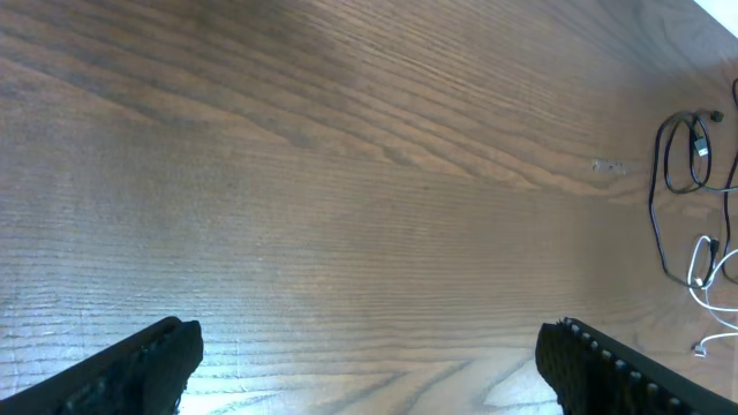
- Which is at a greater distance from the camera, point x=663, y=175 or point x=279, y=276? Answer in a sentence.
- It would be point x=663, y=175.
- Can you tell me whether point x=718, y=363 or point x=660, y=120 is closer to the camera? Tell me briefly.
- Point x=660, y=120, it seems.
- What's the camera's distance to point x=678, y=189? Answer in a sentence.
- The depth is 23.6 inches.
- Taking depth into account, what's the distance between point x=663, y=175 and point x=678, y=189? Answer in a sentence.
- That's roughly 2.3 inches.
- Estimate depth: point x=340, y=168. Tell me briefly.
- 11.6 inches from the camera.
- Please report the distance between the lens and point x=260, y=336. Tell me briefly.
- Close to 10.4 inches.
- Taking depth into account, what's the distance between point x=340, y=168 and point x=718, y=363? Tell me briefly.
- ~33.5 inches
